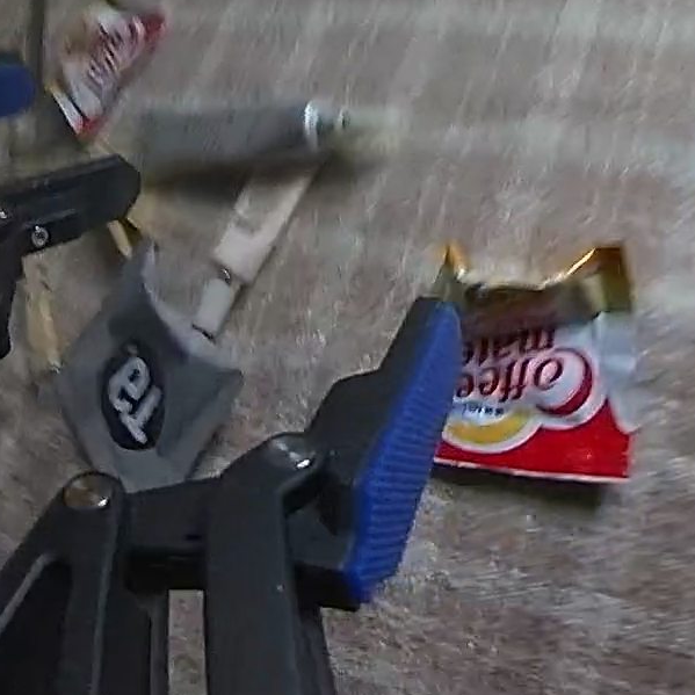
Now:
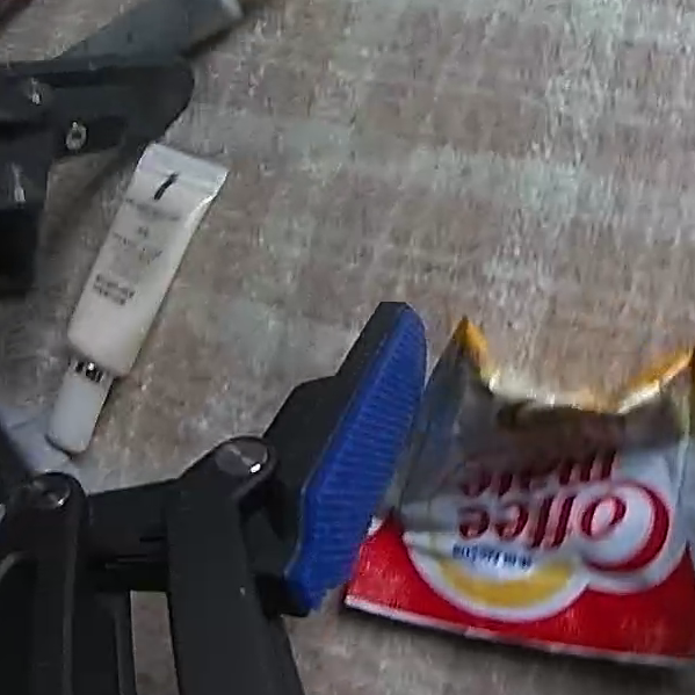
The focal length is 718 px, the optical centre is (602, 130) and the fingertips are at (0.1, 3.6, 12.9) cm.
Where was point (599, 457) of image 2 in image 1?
[544, 330]
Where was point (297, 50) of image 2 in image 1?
[375, 63]
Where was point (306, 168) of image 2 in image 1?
[383, 140]
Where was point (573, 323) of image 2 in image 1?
[552, 229]
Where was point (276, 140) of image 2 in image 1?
[364, 122]
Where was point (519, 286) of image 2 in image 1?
[519, 206]
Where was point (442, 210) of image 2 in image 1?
[470, 161]
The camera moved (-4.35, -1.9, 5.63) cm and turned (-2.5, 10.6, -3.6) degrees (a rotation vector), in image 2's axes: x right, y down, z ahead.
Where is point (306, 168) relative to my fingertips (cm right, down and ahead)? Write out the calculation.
Same point in image 1: (383, 140)
Lens distortion: significant, but it mostly cancels in the depth
Without the rotation = (383, 140) rotated by (2.5, -10.6, 3.6) degrees = (228, 89)
Shift in y = 89 - 168 = -79 px
Pixels from centre = 89 - 130 = -41 px
Depth = (focal length × move down - pixels from centre × move ahead) / shift = (718 × (-1.9) - (-41) × 5.63) / (-79) = (-1364.2 - (-230.83)) / (-79) = -1133.37 / (-79) = 14.3 cm
Right of the camera ≈ -6.3 cm
Down from the camera ≈ 0.8 cm
From the fingertips = (right, down, depth) - fingertips = (-6.3, 0.8, 14.3) - (0.1, 3.6, 12.9) = (-6.4, -2.8, 1.4) cm
Would closing now pinch that exact spot? no
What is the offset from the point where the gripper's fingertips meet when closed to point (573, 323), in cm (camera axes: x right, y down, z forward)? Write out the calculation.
Same point in image 1: (552, 229)
Lens distortion: small
Without the rotation = (552, 229) rotated by (2.5, -10.6, 3.6) degrees = (410, 192)
Shift in x = 410 - 573 = -163 px
Pixels from centre = 410 - 602 = -192 px
Depth = (focal length × move right - pixels from centre × move ahead) / shift = (718 × (-4.35) - (-192) × 5.63) / (-163) = (-3123.3 - (-1080.96)) / (-163) = -2042.34 / (-163) = 12.5 cm
Right of the camera = (x - centre x) × depth / focal length = (573 - 602) × 12.5 / 718 = -0.5 cm
Down from the camera = (y - centre y) × depth / focal length = (323 - 130) × 12.5 / 718 = 3.4 cm
From the fingertips = (right, down, depth) - fingertips = (-0.5, 3.4, 12.5) - (0.1, 3.6, 12.9) = (-0.6, -0.2, -0.4) cm
Would closing now pinch that exact spot? yes
